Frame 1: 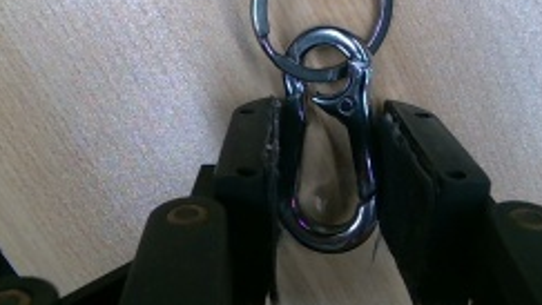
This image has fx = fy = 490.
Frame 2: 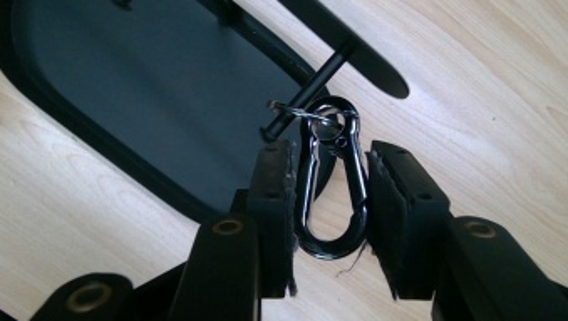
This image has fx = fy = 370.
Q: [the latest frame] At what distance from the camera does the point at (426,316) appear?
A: About 13.0 inches.
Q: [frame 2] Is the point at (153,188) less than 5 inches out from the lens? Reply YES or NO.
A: NO.
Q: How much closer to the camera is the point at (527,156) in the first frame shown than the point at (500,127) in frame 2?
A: 8.2 inches.
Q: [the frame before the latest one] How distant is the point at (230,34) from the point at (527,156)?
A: About 2.9 inches.
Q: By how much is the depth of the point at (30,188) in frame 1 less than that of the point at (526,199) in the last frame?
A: 8.1 inches.
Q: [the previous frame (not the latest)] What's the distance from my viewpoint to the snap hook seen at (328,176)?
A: About 3.8 inches.
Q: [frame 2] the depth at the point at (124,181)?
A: About 12.4 inches.
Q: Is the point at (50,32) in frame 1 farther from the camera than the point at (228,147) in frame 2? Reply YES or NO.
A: NO.
